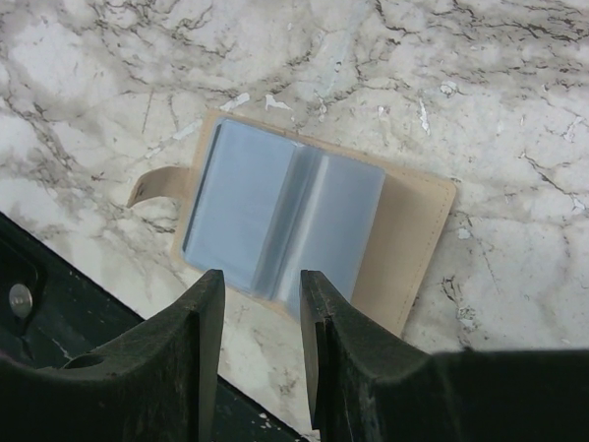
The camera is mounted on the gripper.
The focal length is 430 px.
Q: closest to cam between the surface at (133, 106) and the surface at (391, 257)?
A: The surface at (391, 257), by the look of it.
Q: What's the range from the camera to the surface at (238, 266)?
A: Estimated at 255 mm.
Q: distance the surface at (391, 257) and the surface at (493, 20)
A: Approximately 125 mm.
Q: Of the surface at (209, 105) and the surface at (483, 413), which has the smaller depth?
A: Should be the surface at (483, 413).
